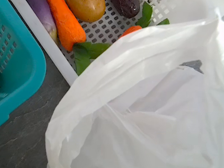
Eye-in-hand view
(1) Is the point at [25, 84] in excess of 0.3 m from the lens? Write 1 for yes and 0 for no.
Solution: 0
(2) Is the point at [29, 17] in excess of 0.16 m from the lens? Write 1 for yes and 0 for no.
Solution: 1
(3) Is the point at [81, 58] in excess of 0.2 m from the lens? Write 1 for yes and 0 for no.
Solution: 1
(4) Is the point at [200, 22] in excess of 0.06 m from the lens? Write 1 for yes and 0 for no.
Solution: 1
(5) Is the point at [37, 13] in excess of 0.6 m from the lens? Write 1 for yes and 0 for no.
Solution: 0
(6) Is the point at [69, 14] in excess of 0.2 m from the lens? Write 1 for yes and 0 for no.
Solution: 1
